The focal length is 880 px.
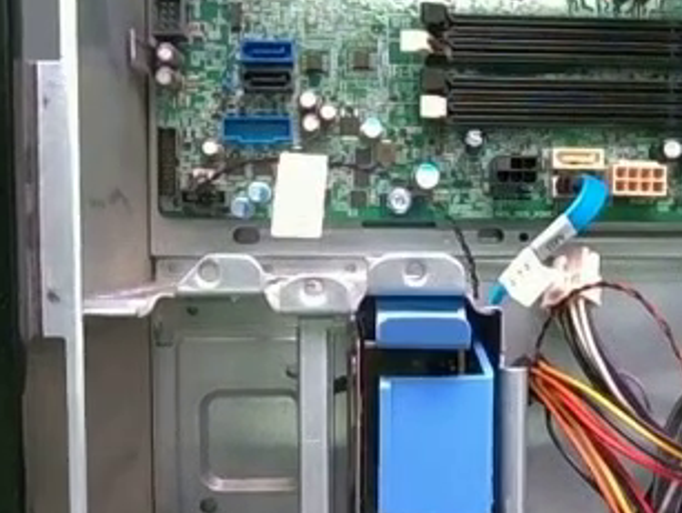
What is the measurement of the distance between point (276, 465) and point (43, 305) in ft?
0.59

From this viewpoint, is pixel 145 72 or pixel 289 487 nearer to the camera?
pixel 145 72

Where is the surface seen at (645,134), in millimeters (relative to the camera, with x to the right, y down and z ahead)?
(103, -41, 291)

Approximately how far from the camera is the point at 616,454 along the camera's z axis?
0.847 feet

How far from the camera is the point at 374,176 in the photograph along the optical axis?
29.6 cm

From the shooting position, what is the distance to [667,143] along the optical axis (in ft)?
0.93

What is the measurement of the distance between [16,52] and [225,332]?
18.0cm

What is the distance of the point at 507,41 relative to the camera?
29.0 centimetres

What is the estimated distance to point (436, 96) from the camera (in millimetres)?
286

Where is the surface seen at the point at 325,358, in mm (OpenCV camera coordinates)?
(-3, 19, 160)

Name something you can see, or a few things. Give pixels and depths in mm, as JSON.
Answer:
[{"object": "disk", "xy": [438, 445], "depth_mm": 157}]

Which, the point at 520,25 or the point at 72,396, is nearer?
the point at 72,396

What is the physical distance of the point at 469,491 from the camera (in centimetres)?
15.7

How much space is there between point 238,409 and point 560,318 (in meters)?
0.12

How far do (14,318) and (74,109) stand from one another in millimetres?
35

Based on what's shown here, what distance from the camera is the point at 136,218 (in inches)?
11.18

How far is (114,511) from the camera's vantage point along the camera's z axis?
0.26 meters

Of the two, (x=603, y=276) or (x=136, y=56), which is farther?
(x=603, y=276)
